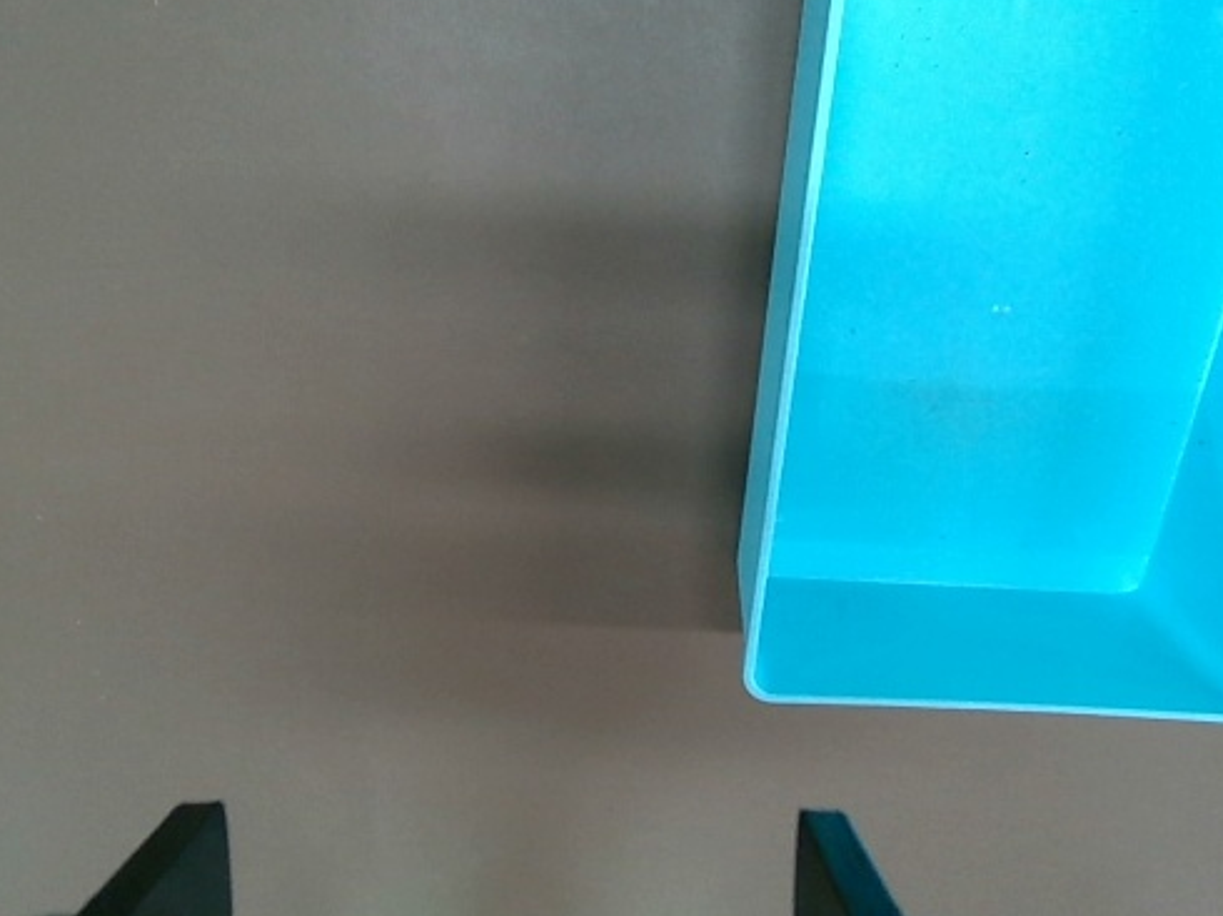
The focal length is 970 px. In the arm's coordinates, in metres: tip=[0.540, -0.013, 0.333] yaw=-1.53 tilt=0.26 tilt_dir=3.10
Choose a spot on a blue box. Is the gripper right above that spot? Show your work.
Blue box: pixel (1064, 440)
Spot straight below the gripper: (570, 358)
Offset right in the picture ≈ 0.251 m
Offset up in the picture ≈ -0.044 m
Picture right, in the arm's axes = (cos(yaw), sin(yaw)) = (cos(-1.53), sin(-1.53)) = (0.041, -0.999)
Picture up, in the arm's axes = (-sin(yaw), cos(yaw)) = (0.999, 0.041)
Move = offset right × picture right + offset up × picture up = 0.251 × (0.041, -0.999) + (-0.044) × (0.999, 0.041) = (-0.034, -0.253) m
Target = tip + move = (0.540, -0.013) + (-0.034, -0.253) = (0.506, -0.266) m
Distance to move = √((-0.034)² + (-0.253)²) = 0.255 m
Lined up (within 0.02 m)? 0.255 ≥ 0.02, so no
